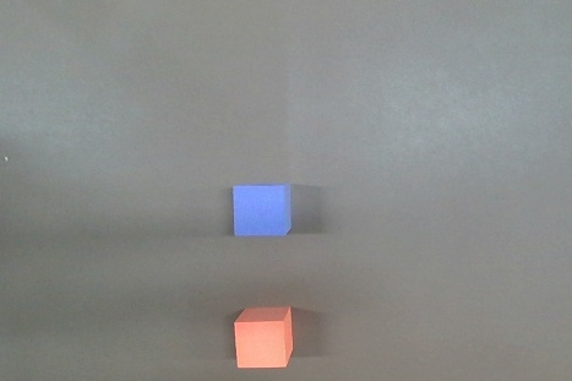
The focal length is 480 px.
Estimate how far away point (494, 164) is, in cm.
60.8
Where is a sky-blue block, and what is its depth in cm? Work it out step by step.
Location: (262, 206)
Endpoints: (234, 210), (290, 210)
Span in pixels = 290 - 234 = 56 px
Physical span: about 6.7 cm
Distance from the camera = focal length * physical span / span in pixels = 480 * 6.7 / 56 = 57.4 cm
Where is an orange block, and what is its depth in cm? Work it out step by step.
Location: (262, 328)
Endpoints: (263, 308), (263, 366)
Span in pixels = 366 - 308 = 58 px
Physical span: about 7.5 cm
Distance from the camera = focal length * physical span / span in pixels = 480 * 7.5 / 58 = 62.1 cm
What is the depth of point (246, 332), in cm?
58.7
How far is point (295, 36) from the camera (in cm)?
59.0
